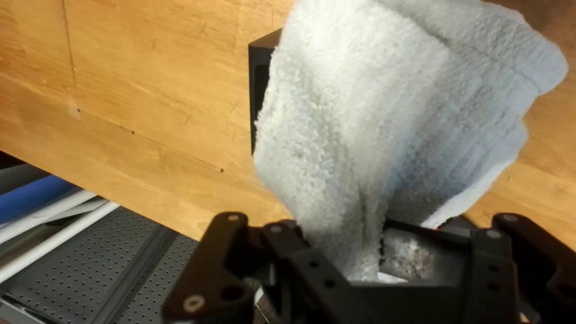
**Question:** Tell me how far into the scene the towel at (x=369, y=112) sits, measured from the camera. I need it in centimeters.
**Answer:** 13.0 centimeters

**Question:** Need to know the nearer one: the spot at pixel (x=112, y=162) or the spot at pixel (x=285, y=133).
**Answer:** The spot at pixel (x=285, y=133)

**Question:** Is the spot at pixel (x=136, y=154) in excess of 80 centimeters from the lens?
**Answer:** No

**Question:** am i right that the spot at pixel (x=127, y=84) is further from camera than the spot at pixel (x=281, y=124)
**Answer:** Yes

